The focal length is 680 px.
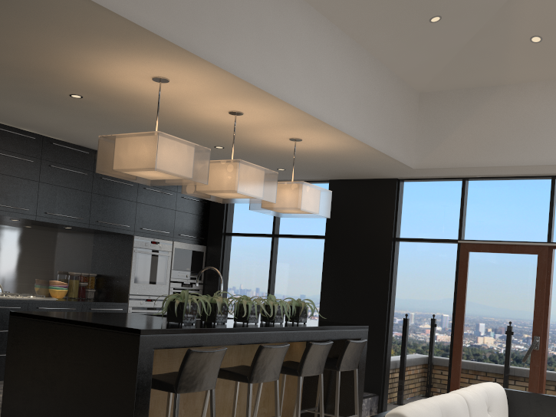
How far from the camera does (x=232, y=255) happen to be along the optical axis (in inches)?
361

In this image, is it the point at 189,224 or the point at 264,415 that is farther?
the point at 189,224

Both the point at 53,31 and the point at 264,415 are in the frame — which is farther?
the point at 264,415

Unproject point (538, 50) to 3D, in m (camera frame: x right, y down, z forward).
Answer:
(2.36, -1.42, 6.36)

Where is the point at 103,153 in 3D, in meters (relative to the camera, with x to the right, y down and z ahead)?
(-1.17, -0.37, 4.58)

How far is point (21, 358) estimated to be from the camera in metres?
4.27

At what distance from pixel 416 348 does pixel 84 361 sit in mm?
4631

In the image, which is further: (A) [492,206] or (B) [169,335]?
(A) [492,206]

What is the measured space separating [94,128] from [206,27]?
102 inches

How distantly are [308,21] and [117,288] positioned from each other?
424cm

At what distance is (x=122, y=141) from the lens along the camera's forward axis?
14.8ft

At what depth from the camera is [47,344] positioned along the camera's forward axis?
4152mm

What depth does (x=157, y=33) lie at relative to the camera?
392cm

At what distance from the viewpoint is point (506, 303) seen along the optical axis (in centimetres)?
712

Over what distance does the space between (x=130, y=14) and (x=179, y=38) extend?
40cm

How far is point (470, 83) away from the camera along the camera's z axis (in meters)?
7.06

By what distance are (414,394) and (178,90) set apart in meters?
4.52

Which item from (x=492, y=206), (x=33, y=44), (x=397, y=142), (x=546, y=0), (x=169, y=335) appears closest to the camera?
(x=169, y=335)

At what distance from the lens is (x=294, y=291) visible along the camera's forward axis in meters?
8.57

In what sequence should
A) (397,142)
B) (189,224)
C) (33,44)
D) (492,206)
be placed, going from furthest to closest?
(189,224), (492,206), (397,142), (33,44)

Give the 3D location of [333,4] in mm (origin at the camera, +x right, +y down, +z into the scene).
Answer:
(426, -1578, 5440)

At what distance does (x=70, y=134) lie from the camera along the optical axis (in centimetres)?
688

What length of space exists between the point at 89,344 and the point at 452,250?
15.6ft
